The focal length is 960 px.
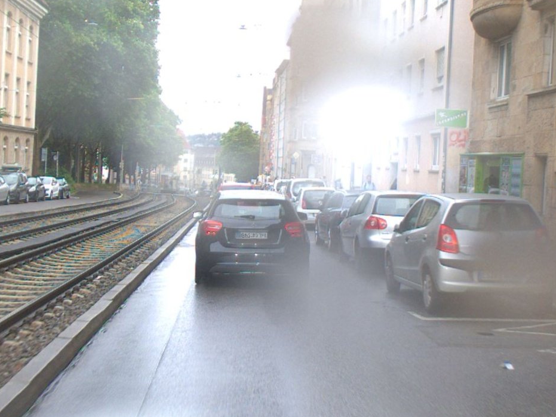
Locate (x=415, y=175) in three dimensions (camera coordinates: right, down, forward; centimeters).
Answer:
(526, -121, 3686)

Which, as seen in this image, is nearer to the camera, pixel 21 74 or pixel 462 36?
pixel 462 36

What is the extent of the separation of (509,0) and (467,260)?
13.5m

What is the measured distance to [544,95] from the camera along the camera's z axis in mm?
21358

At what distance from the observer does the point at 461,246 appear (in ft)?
39.4

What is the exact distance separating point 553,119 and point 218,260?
9.88 meters

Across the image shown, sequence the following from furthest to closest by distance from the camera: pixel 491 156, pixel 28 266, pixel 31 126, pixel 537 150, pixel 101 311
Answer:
1. pixel 31 126
2. pixel 491 156
3. pixel 537 150
4. pixel 28 266
5. pixel 101 311

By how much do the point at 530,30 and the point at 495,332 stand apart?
13.5 m

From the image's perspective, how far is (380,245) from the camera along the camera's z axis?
56.5 feet

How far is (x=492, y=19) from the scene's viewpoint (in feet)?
80.8

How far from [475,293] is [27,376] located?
263 inches

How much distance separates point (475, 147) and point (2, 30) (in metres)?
45.7

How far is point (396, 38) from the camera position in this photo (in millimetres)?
42445

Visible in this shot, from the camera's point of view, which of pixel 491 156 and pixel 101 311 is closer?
pixel 101 311

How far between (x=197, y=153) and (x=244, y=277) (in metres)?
1.87

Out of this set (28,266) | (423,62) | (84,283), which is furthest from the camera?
(423,62)

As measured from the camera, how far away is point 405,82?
132 ft

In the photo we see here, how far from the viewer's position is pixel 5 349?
8707 mm

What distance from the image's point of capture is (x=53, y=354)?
7.64 m

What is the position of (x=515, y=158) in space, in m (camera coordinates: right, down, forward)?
(5.73, -1.15, 23.40)

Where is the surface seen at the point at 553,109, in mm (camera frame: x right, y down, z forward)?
(5906, -2030, 20798)

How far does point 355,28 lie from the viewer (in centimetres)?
5779
